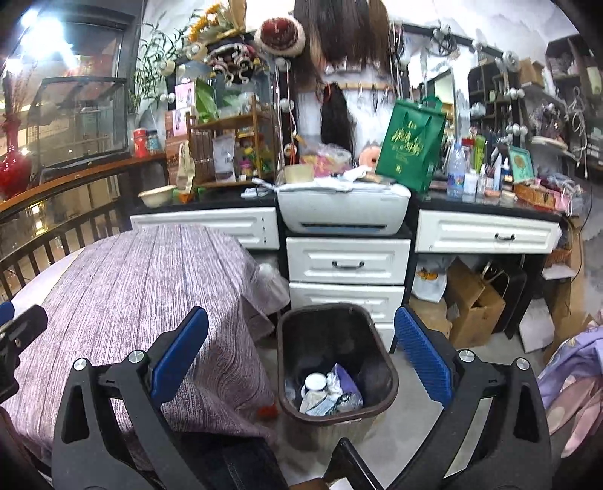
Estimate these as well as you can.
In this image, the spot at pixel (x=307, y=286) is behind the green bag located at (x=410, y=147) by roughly 16.7 cm.
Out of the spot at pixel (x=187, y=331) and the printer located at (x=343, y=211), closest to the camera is the spot at pixel (x=187, y=331).
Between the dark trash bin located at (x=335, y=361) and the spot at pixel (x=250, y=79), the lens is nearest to the dark trash bin located at (x=335, y=361).
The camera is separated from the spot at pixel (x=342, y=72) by 86.2 cm.
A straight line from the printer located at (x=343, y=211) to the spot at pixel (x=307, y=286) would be 31.8 cm long.
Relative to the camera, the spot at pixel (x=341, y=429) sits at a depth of 29.9 cm.
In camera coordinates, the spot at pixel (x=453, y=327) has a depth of 90.3 cm.
